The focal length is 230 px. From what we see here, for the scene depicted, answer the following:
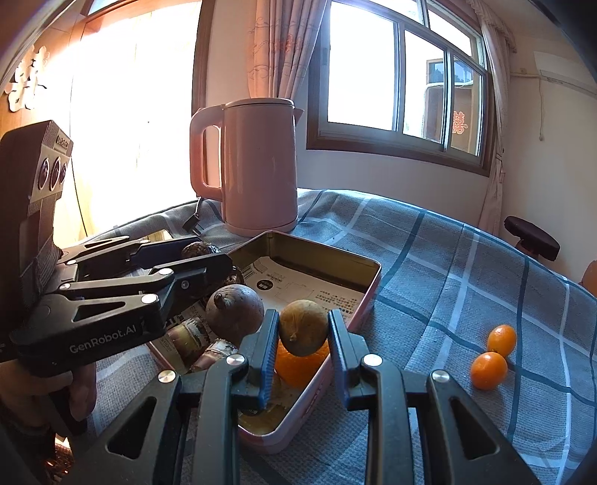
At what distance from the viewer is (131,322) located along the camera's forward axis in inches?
2.74

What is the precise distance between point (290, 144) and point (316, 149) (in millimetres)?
811

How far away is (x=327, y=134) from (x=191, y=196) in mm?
771

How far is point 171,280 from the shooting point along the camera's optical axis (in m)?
0.106

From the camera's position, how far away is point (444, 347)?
18.2cm

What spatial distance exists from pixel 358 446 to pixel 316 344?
9.3 cm

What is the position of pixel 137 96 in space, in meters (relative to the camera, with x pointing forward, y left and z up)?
(0.683, 0.790, 0.776)

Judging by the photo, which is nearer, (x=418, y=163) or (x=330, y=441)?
(x=330, y=441)

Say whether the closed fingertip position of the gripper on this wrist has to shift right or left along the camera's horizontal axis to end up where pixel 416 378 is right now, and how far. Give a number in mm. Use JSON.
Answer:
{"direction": "right", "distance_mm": 40}

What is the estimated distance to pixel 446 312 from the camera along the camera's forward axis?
0.747 feet

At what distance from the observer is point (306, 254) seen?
278mm

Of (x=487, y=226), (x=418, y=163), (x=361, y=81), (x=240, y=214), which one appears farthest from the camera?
(x=487, y=226)

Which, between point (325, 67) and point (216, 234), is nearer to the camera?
point (216, 234)

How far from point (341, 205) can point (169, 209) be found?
352 millimetres

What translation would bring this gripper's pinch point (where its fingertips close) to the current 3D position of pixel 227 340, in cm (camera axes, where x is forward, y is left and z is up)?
(4.4, 6.1, -3.2)

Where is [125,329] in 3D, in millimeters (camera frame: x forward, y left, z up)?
(67, 69, -28)

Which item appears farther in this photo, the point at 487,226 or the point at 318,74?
the point at 487,226

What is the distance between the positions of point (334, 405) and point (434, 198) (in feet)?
5.678

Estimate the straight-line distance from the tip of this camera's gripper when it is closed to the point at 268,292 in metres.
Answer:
0.131

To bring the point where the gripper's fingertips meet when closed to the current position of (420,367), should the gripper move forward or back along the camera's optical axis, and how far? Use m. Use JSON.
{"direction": "forward", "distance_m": 0.038}

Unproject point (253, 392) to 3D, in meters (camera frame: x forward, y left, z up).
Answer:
(0.067, 0.016, -0.046)

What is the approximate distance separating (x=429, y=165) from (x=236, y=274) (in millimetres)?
1586

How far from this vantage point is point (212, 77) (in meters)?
0.741

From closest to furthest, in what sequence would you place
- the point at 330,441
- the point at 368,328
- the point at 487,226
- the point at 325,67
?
the point at 330,441 → the point at 368,328 → the point at 325,67 → the point at 487,226

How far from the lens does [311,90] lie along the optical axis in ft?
2.958

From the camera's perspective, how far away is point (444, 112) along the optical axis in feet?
4.039

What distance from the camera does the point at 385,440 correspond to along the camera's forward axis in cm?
4.1
